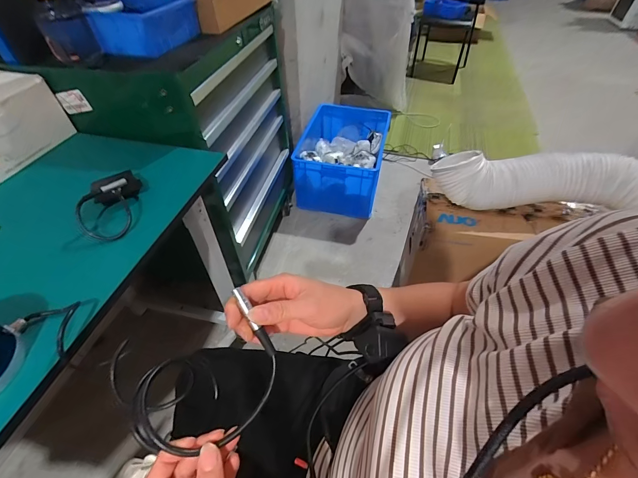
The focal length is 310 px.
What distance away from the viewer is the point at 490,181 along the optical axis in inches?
35.25

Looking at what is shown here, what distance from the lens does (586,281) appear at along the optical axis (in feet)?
0.689

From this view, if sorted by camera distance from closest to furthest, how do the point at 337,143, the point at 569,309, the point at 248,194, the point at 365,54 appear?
the point at 569,309 → the point at 248,194 → the point at 337,143 → the point at 365,54

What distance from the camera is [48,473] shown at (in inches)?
35.94

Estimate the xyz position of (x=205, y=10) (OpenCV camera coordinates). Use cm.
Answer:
(-29.6, -59.4, 82.9)

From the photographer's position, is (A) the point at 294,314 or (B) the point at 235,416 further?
(B) the point at 235,416

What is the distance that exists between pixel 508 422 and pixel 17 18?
0.980 m

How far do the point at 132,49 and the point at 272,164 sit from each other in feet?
2.508

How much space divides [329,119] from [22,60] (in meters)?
1.487

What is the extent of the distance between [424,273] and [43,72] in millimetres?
1081

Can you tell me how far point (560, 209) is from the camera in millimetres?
955

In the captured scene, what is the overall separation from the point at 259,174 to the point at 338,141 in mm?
673

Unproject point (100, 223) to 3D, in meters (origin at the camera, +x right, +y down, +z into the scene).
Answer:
(-0.387, -0.028, 0.564)

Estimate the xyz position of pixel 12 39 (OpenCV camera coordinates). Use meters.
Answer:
(-0.630, -0.409, 0.661)

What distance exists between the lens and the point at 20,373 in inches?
15.51

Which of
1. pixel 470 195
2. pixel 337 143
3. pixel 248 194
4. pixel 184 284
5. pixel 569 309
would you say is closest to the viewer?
pixel 569 309

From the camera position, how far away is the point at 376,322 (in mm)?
334

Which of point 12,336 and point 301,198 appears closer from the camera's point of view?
point 12,336

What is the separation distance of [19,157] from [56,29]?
269 mm

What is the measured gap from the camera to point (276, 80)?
1.274m

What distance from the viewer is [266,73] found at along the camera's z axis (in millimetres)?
1167

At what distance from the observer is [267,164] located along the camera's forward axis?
56.32 inches

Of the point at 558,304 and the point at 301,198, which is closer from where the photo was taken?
the point at 558,304
